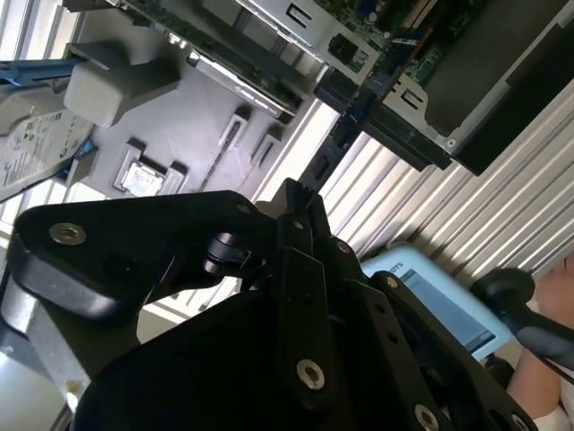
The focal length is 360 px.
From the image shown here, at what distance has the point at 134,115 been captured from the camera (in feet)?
1.123

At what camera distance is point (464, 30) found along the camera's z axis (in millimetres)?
306

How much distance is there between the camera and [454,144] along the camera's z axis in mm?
195

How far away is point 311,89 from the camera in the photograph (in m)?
0.333

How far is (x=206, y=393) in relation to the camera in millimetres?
60

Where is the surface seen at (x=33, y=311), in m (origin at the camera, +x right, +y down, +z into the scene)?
(-0.049, 0.019, 0.068)

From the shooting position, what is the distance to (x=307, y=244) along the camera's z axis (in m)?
0.108

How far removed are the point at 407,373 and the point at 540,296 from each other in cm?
87.9

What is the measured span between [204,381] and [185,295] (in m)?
0.417

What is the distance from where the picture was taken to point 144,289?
7.1 centimetres

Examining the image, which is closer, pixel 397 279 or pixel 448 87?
pixel 397 279

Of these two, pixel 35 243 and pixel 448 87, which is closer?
pixel 35 243

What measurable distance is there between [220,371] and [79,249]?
1.46 inches

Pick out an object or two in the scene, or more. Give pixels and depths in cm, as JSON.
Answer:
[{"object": "ram", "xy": [359, 111], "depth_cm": 14.0}]

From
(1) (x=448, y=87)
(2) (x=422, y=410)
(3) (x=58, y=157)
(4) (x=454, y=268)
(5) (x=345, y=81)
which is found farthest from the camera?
(4) (x=454, y=268)

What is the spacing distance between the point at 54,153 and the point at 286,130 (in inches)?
8.15

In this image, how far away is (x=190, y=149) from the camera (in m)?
0.357

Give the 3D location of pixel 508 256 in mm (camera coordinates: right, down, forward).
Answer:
(269, 50, 426)
